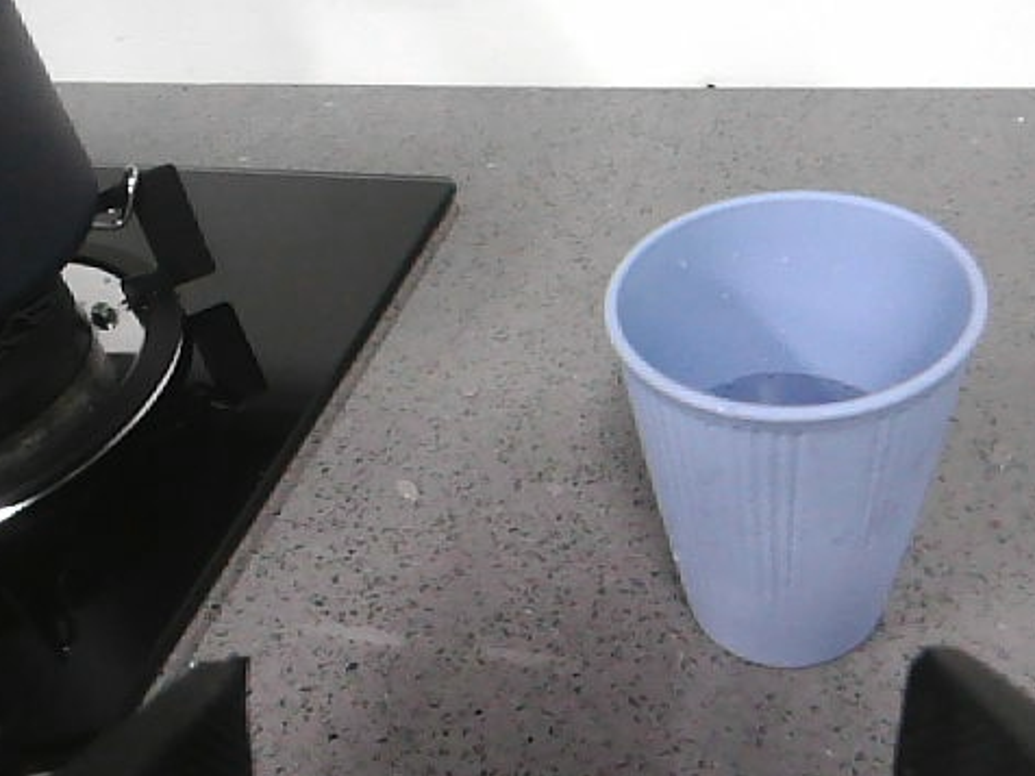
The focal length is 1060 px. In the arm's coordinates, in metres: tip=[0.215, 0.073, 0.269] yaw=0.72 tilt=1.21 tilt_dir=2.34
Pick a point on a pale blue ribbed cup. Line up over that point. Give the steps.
Pale blue ribbed cup: at (799, 424)
Going straight down, the gripper lands: below the picture
Error right in the picture ≈ 0.038 m
Error up in the picture ≈ 0.092 m
Picture right, in the arm's axes = (cos(yaw), sin(yaw)) = (cos(0.72), sin(0.72)) = (0.752, 0.659)
Picture up, in the arm's axes = (-sin(yaw), cos(yaw)) = (-0.659, 0.752)
Move = error right · picture right + error up · picture up = 0.038 · (0.752, 0.659) + 0.092 · (-0.659, 0.752) = (-0.032, 0.094) m
Target = tip + move = (0.215, 0.073) + (-0.032, 0.094) = (0.183, 0.167) m
Length of the move = √((-0.032)² + 0.094²) = 0.099 m
Lined up to begin with (within 0.02 m)? 0.099 ≥ 0.02, so no
